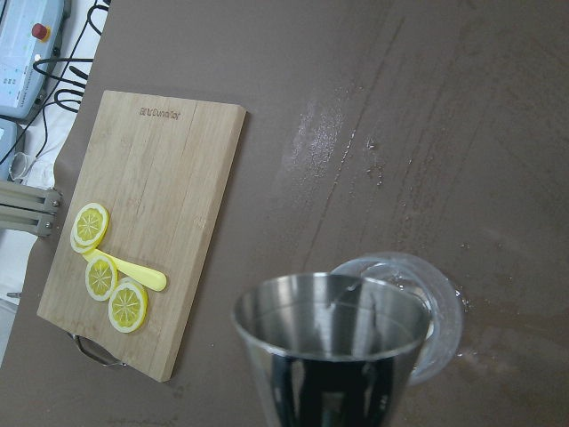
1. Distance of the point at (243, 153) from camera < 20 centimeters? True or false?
False
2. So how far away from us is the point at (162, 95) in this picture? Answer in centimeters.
55.9
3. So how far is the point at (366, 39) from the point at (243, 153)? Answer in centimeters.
18.4
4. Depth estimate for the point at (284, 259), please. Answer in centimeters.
44.2
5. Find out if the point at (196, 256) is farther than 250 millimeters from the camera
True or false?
True
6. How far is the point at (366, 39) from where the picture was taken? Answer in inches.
17.4
